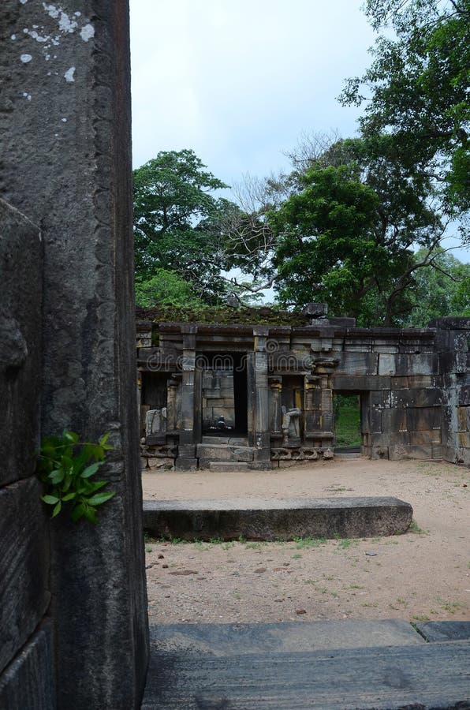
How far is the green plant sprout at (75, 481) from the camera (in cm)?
154.3
